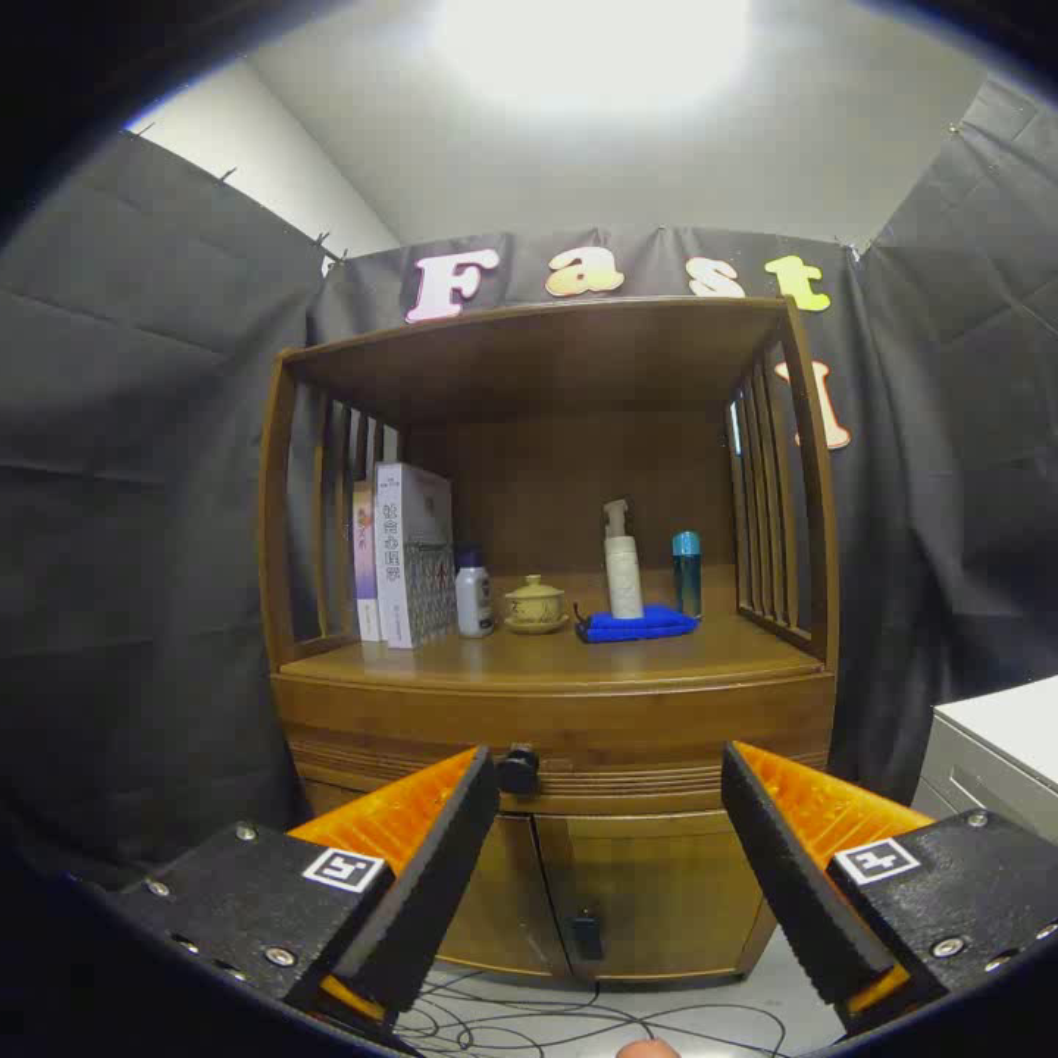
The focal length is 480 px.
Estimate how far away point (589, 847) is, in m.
0.355
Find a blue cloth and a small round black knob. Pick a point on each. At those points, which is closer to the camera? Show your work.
Blue cloth: at (663, 622), depth ≈ 55.5 cm
Small round black knob: at (519, 761), depth ≈ 33.3 cm
Comparison: 33.3 < 55.5
Closer to the camera: small round black knob
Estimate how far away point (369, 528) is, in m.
0.563
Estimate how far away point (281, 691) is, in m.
0.375
